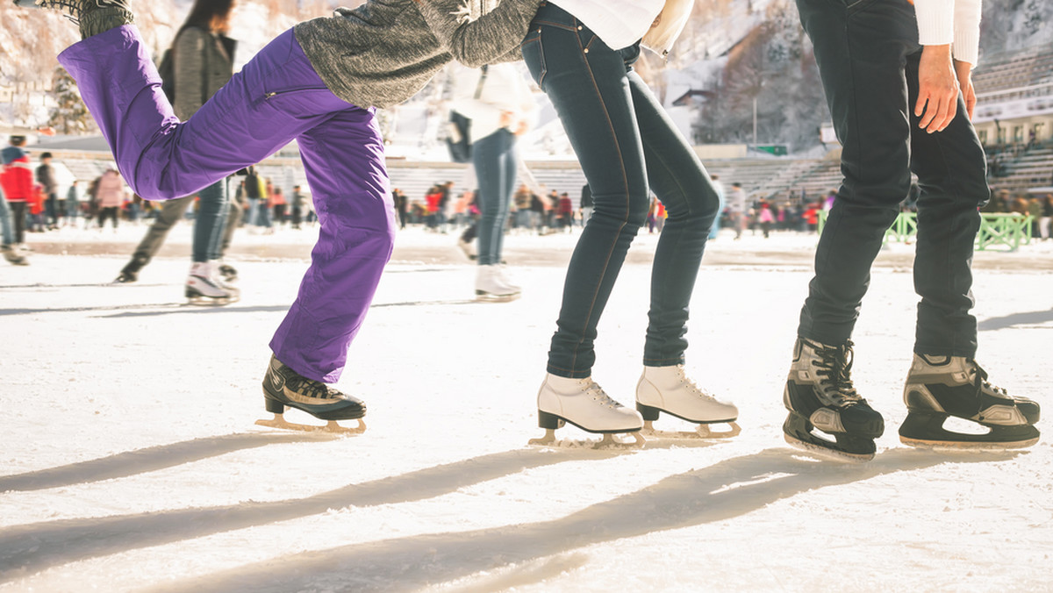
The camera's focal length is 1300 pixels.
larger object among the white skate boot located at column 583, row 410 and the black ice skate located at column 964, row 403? black ice skate
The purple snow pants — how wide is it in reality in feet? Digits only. 1.4
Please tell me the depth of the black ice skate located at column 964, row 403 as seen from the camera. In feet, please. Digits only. 9.4
